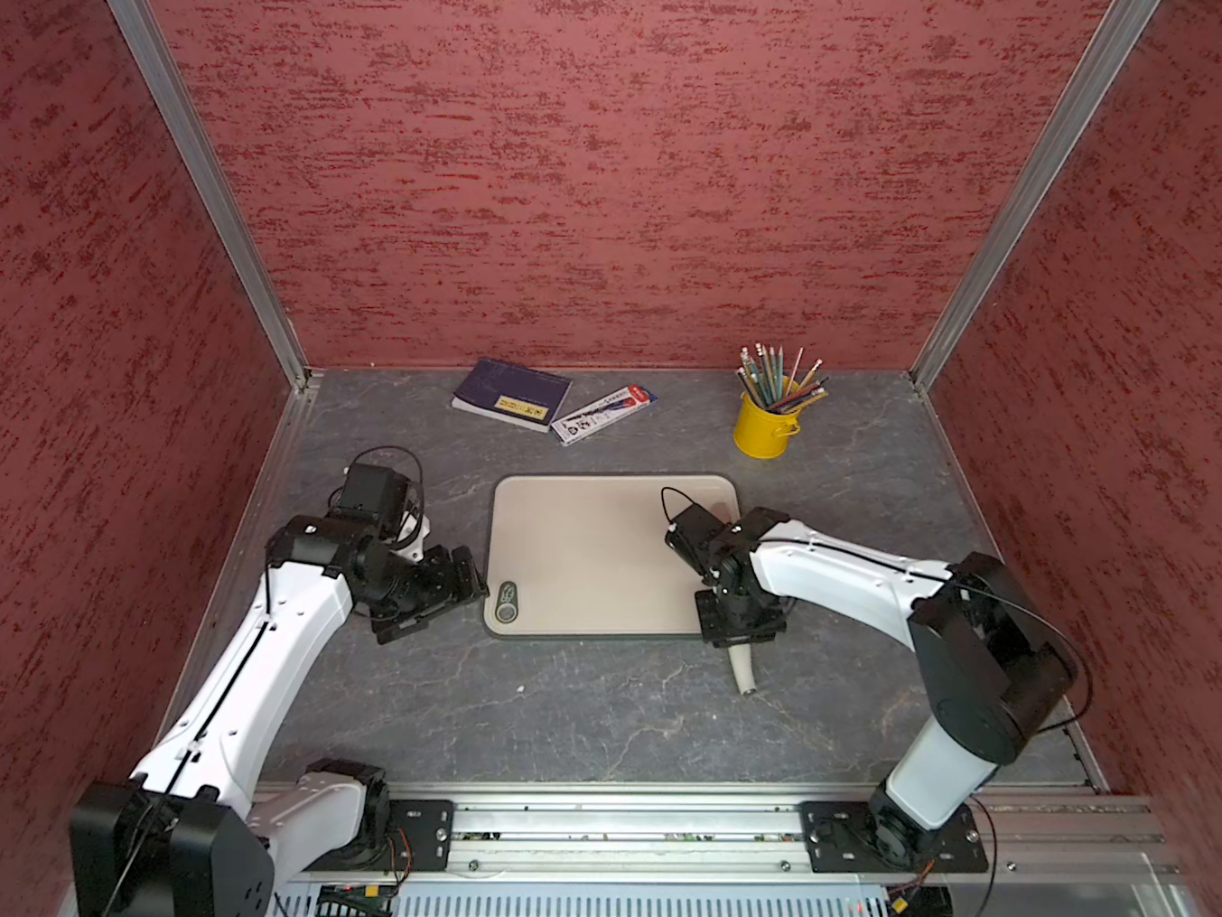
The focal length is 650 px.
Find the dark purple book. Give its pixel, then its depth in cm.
(504, 393), 118.7 cm
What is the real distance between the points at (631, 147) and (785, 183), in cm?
23.8
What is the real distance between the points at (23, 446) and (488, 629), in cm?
56.3
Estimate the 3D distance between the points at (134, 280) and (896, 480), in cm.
114.9
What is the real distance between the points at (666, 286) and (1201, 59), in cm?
69.0
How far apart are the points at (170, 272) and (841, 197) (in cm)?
96.5
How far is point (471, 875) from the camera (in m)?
0.735
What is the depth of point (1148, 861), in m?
0.745
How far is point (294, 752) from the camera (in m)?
0.816
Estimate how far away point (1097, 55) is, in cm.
82.0
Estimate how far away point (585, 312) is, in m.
1.171
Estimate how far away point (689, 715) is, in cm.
84.3
